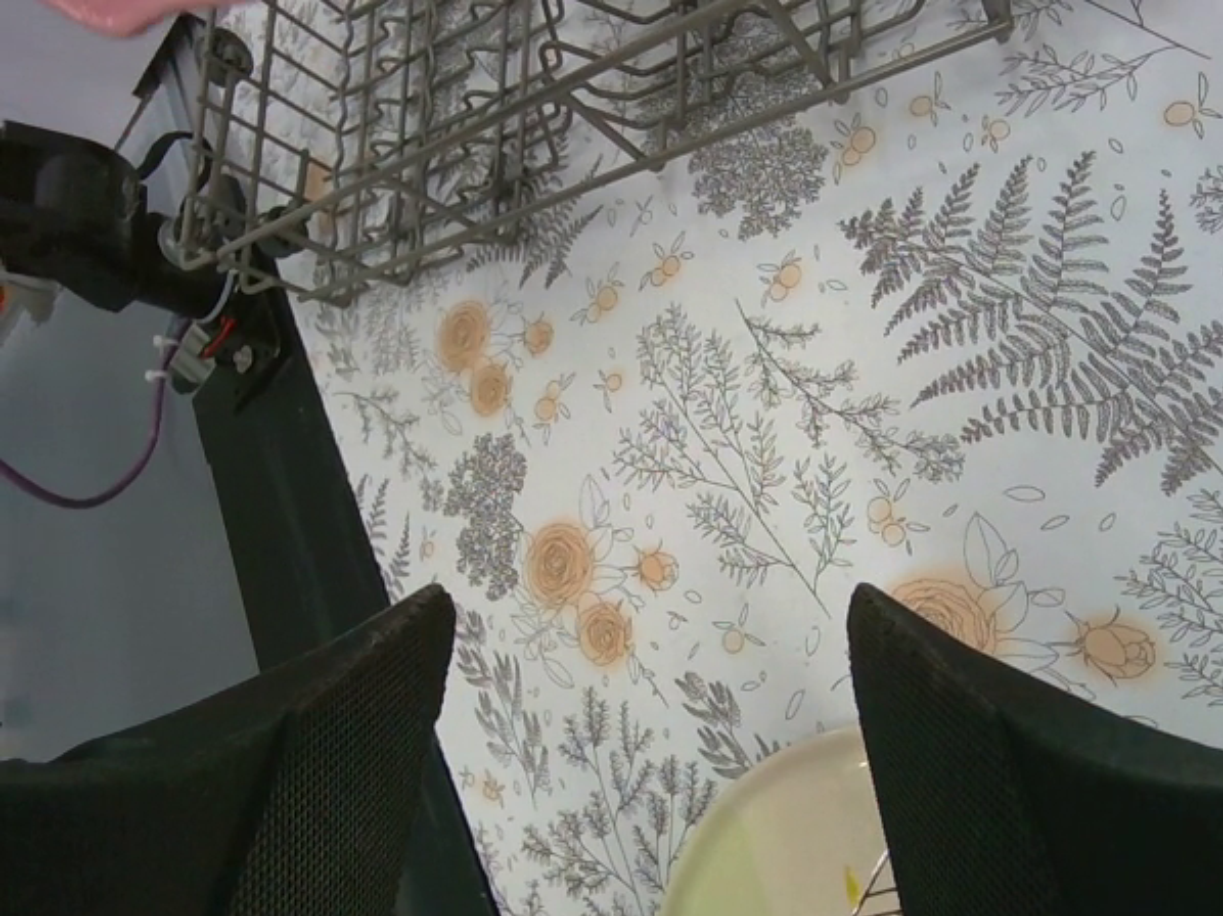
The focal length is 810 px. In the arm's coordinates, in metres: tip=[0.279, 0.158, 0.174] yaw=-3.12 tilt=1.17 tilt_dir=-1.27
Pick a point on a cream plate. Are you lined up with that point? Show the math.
Cream plate: at (784, 859)
Going straight down, the gripper lands at: (903, 636)
Gap right in the image ≈ -0.046 m
Gap up in the image ≈ -0.077 m
Image right, in the arm's axes = (cos(yaw), sin(yaw)) = (cos(-3.12), sin(-3.12)) = (-1.000, -0.022)
Image up, in the arm's axes = (-sin(yaw), cos(yaw)) = (0.022, -1.000)
Move = gap right × image right + gap up × image up = -0.046 × (-1.000, -0.022) + (-0.077) × (0.022, -1.000) = (0.044, 0.078) m
Goal = tip + move = (0.279, 0.158) + (0.044, 0.078) = (0.323, 0.236) m
Length of the move = √(0.044² + 0.078²) = 0.090 m
Lined up (within 0.02 m)? 0.090 ≥ 0.02, so no
